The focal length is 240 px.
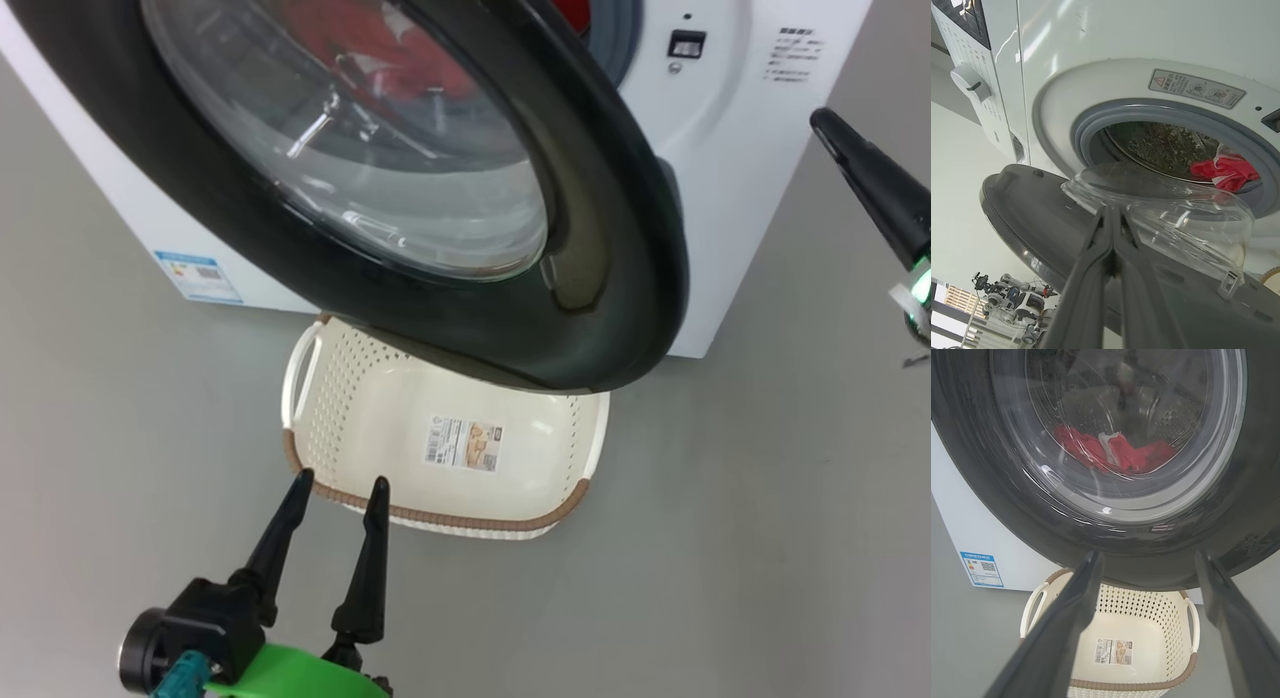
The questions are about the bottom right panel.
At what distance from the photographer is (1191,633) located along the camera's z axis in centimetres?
47.2

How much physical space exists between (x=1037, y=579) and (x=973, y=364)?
423mm

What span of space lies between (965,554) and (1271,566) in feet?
3.026

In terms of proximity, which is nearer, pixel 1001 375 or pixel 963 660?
pixel 1001 375

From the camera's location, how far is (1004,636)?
1.812 ft

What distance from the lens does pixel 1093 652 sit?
52.5 cm

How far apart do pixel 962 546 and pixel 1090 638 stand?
0.335 meters

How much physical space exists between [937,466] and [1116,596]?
16.32 inches

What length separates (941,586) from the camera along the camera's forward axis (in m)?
0.648

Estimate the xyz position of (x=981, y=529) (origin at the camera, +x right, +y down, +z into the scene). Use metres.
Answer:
(-0.231, 0.013, 0.496)

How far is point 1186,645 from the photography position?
412 mm

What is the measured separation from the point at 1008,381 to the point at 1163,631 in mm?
559

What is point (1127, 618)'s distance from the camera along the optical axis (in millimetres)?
589

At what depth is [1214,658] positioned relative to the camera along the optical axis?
1.684ft

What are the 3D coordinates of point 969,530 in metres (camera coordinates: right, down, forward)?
(-0.255, 0.015, 0.502)

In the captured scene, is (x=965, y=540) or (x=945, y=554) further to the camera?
(x=945, y=554)

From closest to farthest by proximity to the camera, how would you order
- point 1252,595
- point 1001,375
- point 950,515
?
point 1001,375
point 950,515
point 1252,595

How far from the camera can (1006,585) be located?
613 millimetres

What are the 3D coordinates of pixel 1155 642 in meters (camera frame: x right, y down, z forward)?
(0.118, 0.286, 0.538)

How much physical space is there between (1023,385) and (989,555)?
345 millimetres

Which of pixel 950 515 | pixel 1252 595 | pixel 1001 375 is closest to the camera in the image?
pixel 1001 375

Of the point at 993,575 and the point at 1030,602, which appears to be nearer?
the point at 1030,602

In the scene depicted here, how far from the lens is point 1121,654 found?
1.704 feet
